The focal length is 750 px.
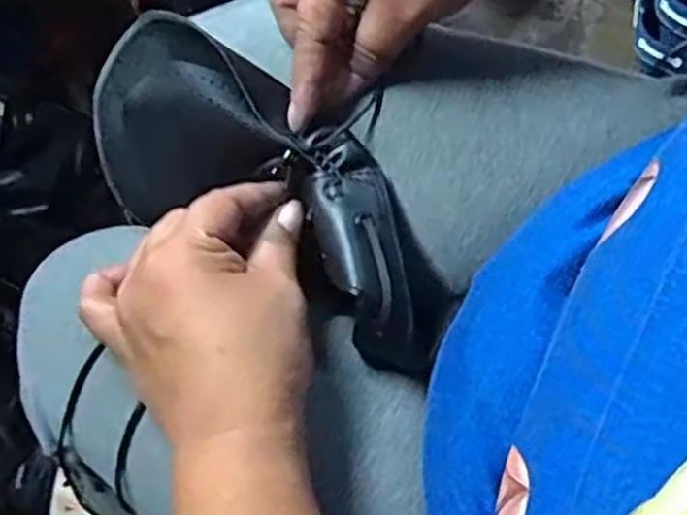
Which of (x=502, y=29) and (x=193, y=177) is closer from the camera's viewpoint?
(x=193, y=177)

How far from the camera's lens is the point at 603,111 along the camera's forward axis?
0.34 meters

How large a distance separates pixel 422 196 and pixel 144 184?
139 millimetres

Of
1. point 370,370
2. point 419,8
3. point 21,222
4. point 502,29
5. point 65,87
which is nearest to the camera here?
point 419,8

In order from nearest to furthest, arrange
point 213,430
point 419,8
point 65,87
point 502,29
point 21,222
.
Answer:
point 213,430 → point 419,8 → point 21,222 → point 65,87 → point 502,29

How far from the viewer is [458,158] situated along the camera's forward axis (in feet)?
1.12

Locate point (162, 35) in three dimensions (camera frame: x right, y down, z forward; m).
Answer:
(-0.084, -0.104, 0.349)

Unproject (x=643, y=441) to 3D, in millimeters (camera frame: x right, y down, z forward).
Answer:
(71, 44, 177)

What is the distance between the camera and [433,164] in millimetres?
342

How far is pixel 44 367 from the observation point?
0.37m

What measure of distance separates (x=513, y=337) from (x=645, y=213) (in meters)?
0.07

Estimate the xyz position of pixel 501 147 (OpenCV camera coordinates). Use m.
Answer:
(0.072, -0.050, 0.338)

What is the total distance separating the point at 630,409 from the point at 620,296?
0.04m

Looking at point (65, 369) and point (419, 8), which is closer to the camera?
point (419, 8)

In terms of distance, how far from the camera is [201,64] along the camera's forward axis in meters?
0.34

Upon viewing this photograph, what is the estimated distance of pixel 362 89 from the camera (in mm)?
344

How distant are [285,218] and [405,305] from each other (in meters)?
0.07

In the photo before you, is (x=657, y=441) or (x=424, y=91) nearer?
(x=657, y=441)

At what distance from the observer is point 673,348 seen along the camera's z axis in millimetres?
179

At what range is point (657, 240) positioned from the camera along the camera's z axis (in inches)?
8.23

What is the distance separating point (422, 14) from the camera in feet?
1.01

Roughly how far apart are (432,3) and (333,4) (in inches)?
1.68

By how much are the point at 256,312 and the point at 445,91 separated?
138mm
